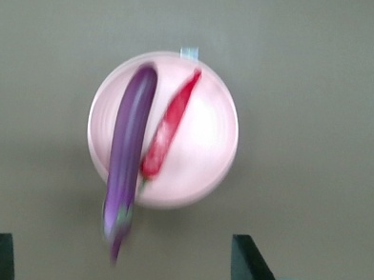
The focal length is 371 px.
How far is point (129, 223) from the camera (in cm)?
49.2
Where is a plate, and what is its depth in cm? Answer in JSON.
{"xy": [211, 156], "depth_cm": 50.0}
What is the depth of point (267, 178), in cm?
50.8
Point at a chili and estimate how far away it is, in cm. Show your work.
Position in the image: (168, 132)
Edges: (145, 179), (189, 77)
Size in the image = sqrt((189 - 145)**2 + (179 - 77)**2) = 111 px
Physical size ~ 14.6 cm
Depth = focal length * physical size / size in the image = 371 * 14.6 / 111 = 48.8 cm
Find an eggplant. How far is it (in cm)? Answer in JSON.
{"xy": [129, 147], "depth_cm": 43.9}
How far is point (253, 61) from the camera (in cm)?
50.2
